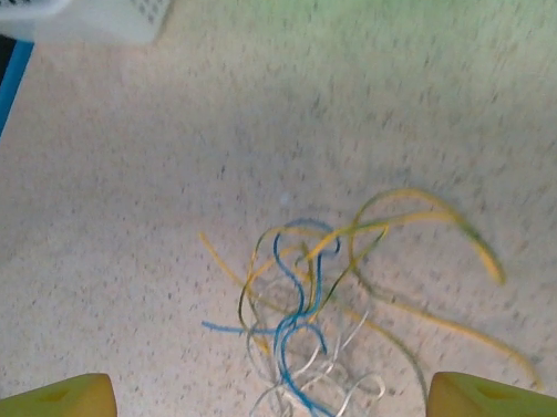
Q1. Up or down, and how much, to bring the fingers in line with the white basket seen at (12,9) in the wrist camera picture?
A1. 8.4 cm up

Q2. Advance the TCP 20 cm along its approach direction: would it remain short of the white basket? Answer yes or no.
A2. yes

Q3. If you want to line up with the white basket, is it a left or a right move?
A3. left

